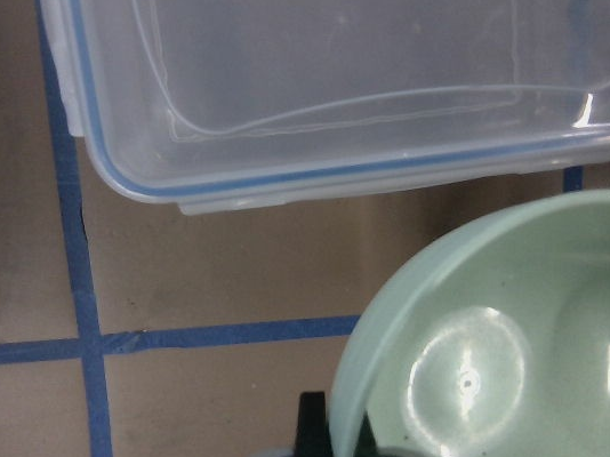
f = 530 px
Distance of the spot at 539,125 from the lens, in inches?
Roughly 10.2in.
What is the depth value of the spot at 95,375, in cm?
Roughly 25.1cm.
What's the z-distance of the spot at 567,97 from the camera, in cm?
Roughly 25.9cm.
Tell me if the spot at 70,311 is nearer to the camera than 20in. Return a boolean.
True
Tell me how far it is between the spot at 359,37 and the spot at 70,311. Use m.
Roughly 0.183m.
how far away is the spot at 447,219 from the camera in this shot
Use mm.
Roughly 261mm.
